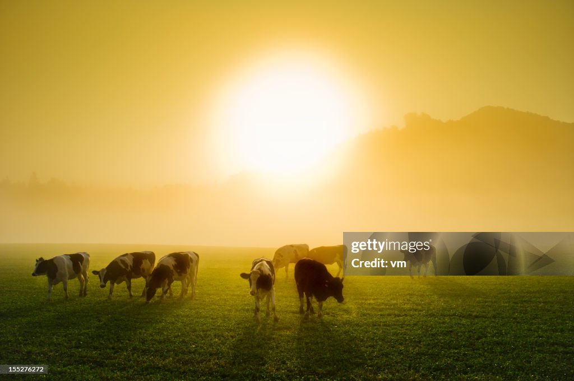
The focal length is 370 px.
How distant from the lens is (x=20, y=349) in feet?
42.5

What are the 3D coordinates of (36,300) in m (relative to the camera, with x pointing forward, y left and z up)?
(20.53, 13.92, -6.09)

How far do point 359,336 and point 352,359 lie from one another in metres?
2.28

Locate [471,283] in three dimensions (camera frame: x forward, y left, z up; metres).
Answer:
(27.34, -13.68, -6.87)

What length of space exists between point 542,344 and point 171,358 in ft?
43.2

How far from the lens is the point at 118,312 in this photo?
17453 millimetres

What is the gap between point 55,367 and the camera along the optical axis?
1151cm

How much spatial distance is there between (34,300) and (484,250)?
39453 millimetres

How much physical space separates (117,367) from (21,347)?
4.45 meters

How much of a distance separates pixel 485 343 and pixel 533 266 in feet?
83.4

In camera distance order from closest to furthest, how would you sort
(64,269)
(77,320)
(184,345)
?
(184,345) → (77,320) → (64,269)

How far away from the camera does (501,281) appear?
1099 inches

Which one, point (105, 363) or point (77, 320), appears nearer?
point (105, 363)

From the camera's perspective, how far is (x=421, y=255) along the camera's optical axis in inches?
1224

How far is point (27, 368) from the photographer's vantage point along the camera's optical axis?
449 inches

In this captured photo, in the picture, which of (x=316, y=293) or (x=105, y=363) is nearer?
(x=105, y=363)

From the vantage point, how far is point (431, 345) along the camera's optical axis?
1319cm

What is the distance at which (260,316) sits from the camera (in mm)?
16766

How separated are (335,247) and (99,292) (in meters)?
18.4

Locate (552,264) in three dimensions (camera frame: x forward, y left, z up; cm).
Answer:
(3594, -2589, -718)

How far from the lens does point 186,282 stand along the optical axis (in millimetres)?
22141

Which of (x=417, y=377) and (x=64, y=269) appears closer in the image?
(x=417, y=377)

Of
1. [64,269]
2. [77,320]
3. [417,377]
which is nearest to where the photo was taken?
[417,377]
